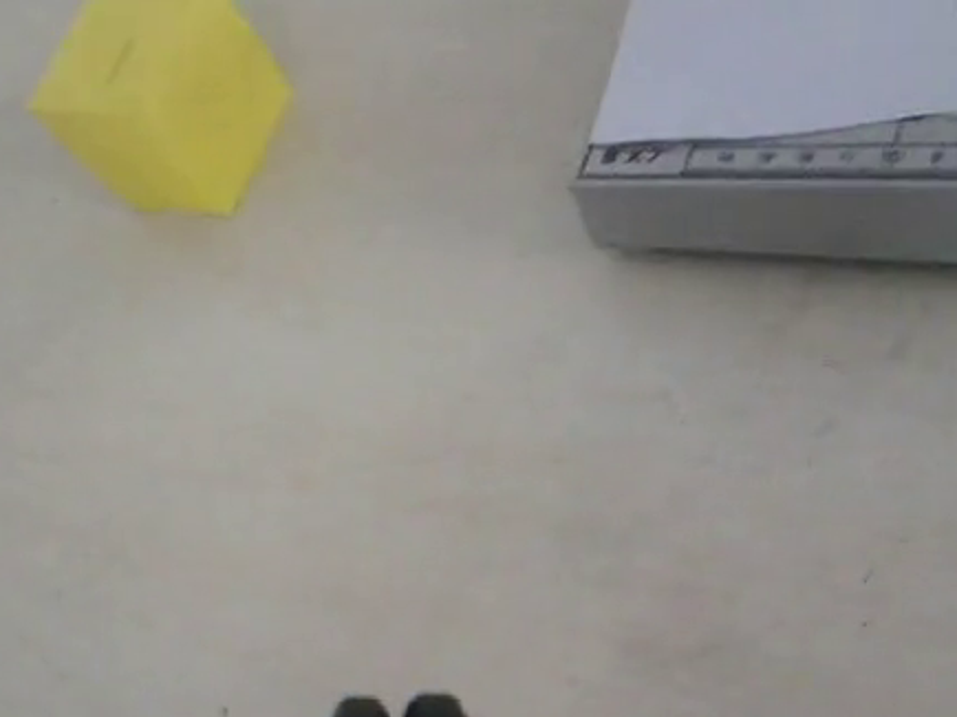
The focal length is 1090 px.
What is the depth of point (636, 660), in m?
0.283
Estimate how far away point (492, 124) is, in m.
0.383
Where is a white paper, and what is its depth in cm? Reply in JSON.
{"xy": [704, 67], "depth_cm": 30.3}
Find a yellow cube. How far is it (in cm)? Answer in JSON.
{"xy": [166, 93], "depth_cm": 38.7}
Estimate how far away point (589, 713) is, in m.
0.282
